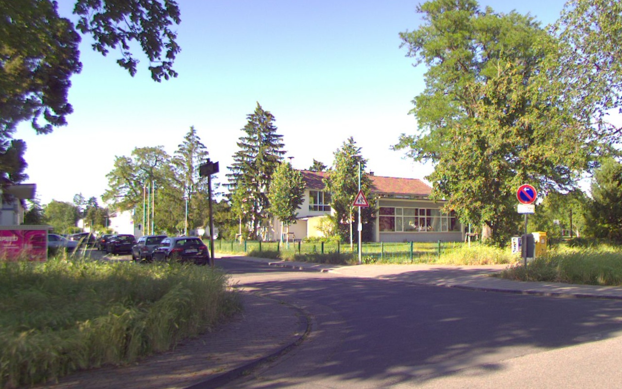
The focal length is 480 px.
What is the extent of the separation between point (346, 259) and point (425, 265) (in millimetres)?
4362

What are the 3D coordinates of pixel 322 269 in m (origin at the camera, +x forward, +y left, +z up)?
(18.94, -0.50, -2.85)

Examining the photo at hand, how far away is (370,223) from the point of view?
1815 inches

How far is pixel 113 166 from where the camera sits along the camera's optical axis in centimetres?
7438

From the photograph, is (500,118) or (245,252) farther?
(245,252)

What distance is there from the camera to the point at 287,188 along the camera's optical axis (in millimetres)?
34749

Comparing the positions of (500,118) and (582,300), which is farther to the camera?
(500,118)

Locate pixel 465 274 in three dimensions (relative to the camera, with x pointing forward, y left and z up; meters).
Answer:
(14.63, -4.87, -2.42)

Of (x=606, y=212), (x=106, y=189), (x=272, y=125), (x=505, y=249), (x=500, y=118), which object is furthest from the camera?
(x=106, y=189)

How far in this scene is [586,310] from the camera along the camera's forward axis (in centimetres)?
808

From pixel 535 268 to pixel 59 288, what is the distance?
39.3ft

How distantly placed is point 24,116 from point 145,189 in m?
63.7

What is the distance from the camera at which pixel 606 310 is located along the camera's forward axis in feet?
27.1

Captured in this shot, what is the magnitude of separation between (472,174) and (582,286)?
448 inches

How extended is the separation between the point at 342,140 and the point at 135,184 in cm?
6004

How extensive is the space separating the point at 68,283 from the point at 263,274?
806 cm

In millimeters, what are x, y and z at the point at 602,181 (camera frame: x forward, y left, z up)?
(29784, -18926, 841)

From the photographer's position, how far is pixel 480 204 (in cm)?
2195

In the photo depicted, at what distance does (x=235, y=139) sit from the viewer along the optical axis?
66.7m

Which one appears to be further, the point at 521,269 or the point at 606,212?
the point at 606,212

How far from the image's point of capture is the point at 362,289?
11.8m

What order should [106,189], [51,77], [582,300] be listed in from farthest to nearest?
[106,189], [51,77], [582,300]

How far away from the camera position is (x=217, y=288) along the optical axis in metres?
8.97
